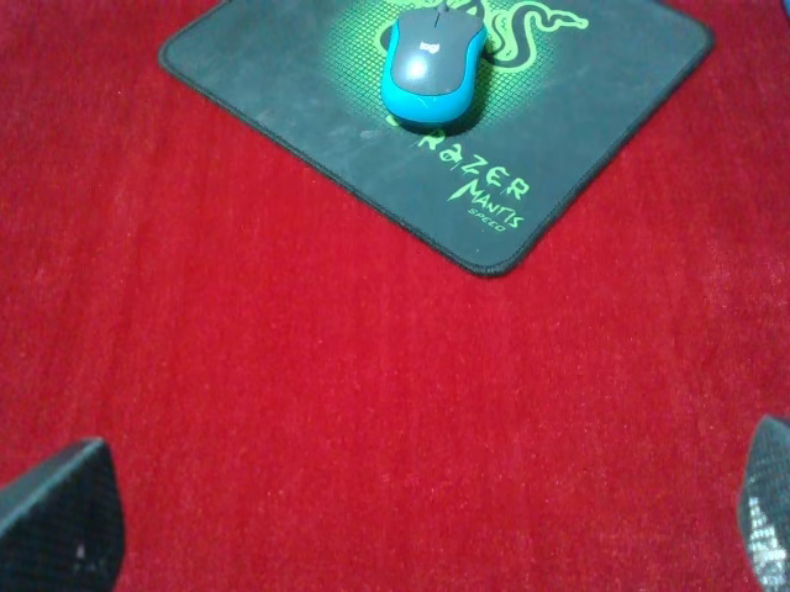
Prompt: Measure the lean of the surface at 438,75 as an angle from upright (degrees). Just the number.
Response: 66

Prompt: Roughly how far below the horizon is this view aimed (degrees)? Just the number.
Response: 60

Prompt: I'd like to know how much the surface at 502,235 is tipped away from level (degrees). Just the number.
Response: 2

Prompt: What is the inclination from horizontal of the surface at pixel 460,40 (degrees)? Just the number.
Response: 23

